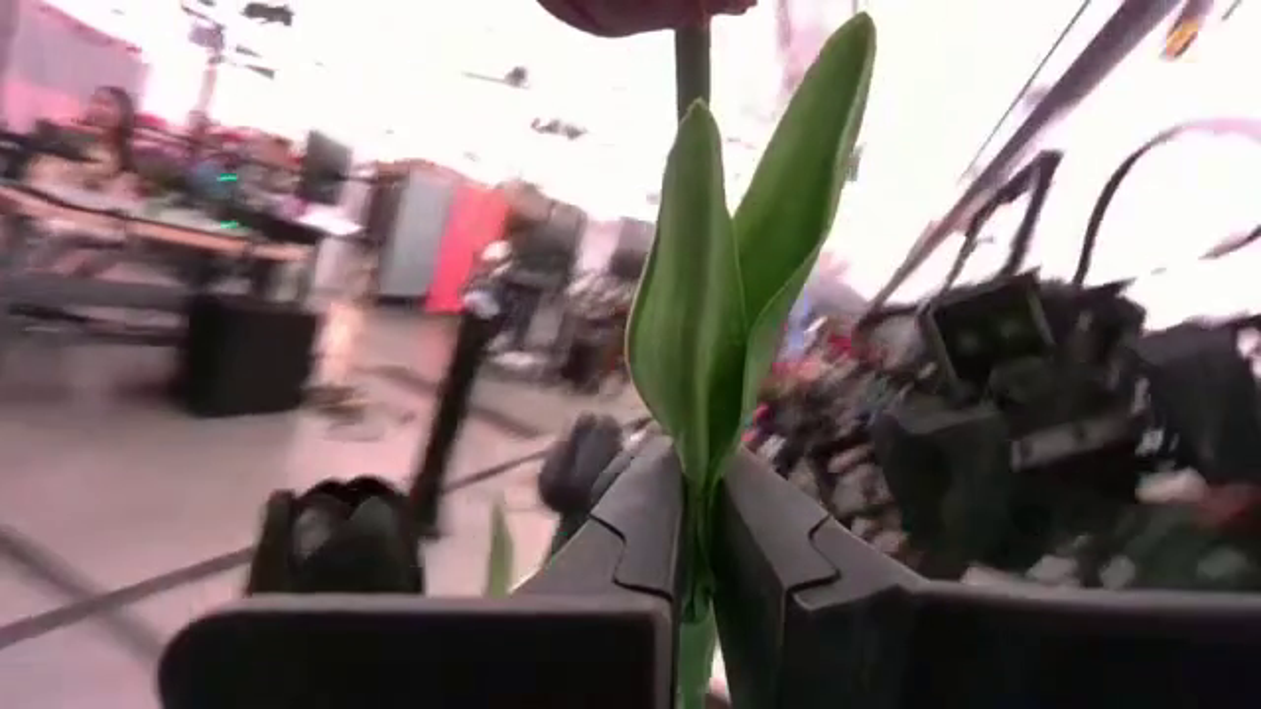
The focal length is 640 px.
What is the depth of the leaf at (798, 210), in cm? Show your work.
Physical span ~ 1.4 cm
Endpoints: (748, 189), (831, 225)
Span in pixels = sqrt((831 - 748)**2 + (225 - 189)**2) = 90 px
Distance = focal length * physical span / span in pixels = 640 * 1.4 / 90 = 10.0 cm
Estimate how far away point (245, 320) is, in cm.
308.9
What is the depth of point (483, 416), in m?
4.55
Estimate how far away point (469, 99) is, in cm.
471.0
